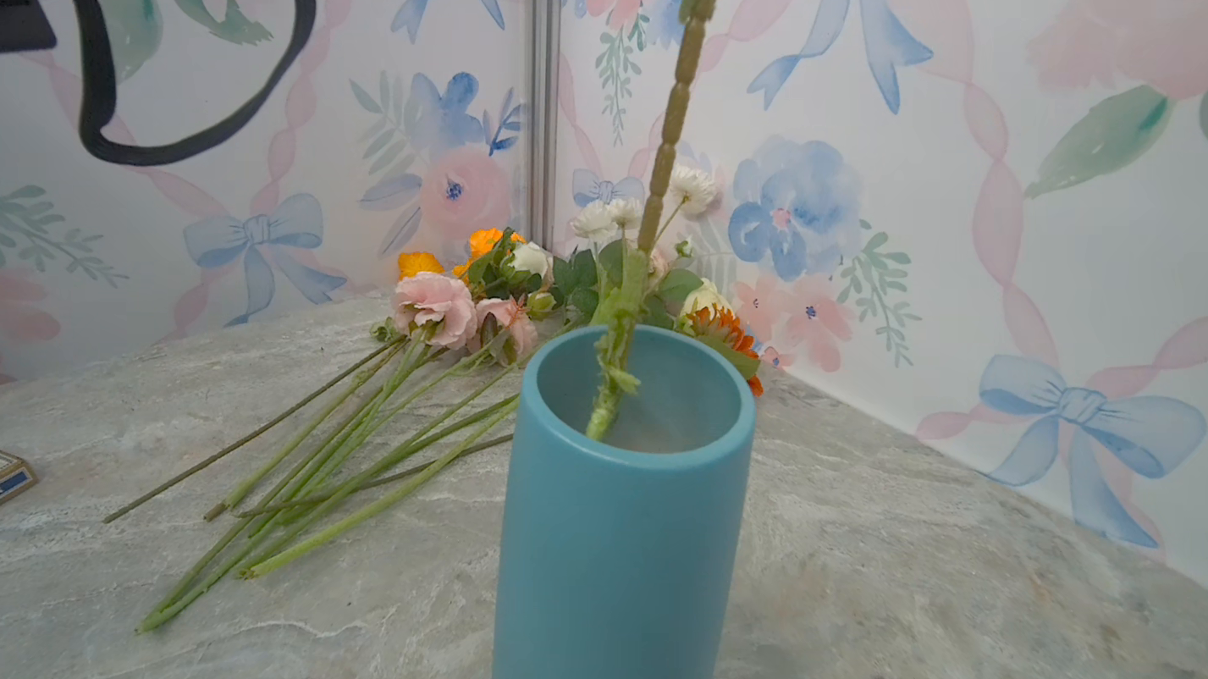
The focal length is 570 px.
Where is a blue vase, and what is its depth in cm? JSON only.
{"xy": [621, 526], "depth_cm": 15.3}
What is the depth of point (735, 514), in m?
0.170
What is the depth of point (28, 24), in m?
0.142
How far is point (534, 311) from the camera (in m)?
0.597
